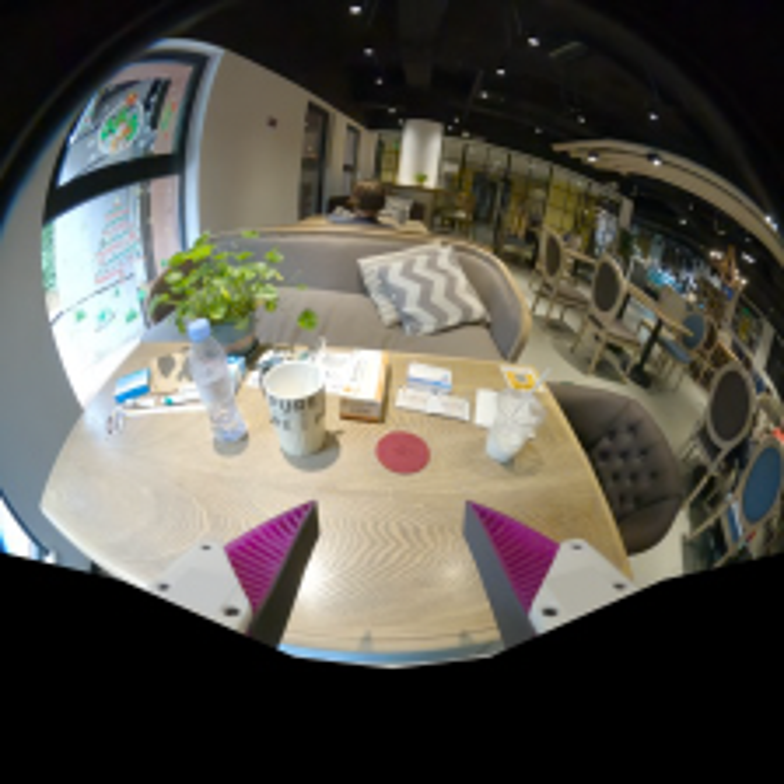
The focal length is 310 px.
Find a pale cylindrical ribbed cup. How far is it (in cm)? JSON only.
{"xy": [295, 407], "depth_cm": 40.2}
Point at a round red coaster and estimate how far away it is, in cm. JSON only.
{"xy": [404, 453], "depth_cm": 50.9}
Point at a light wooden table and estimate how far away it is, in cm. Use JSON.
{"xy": [404, 526], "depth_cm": 40.0}
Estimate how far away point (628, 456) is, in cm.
73.5
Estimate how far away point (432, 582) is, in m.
0.336
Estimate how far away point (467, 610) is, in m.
0.303
